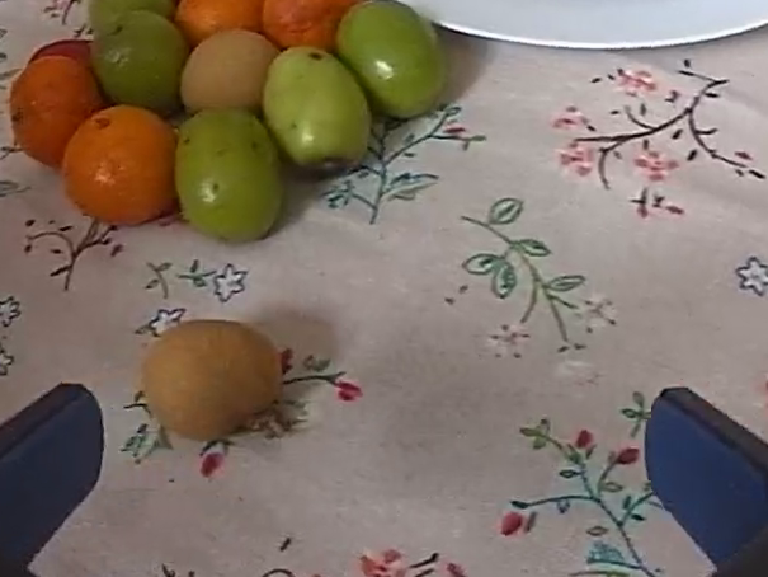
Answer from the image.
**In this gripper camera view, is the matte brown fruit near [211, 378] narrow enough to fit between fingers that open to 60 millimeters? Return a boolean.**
True

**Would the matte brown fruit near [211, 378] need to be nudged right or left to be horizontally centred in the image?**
right

